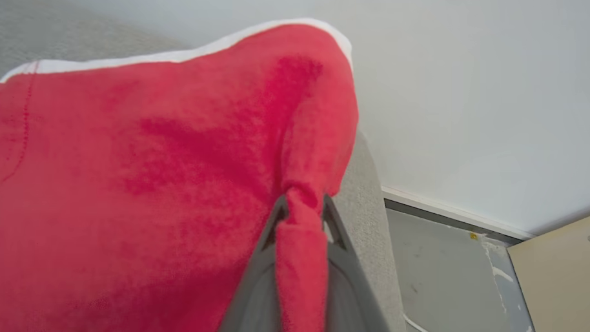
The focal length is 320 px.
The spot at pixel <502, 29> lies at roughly 37.0 cm from the camera.
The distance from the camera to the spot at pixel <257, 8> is 37.4 cm.
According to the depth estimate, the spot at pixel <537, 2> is 34.9 cm from the camera.
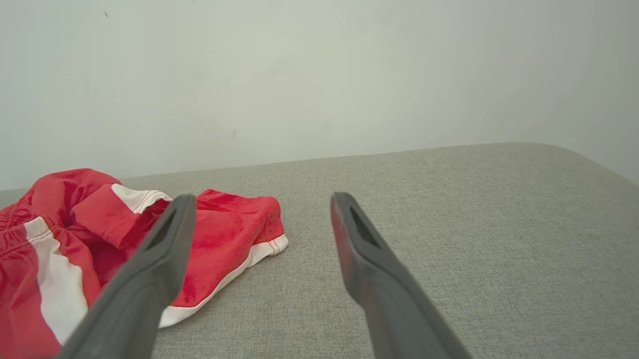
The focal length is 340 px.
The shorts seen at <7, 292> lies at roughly 20.3 cm from the camera.
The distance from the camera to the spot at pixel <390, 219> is 32.9 cm.
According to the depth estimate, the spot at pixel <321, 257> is 28.4 cm from the camera.
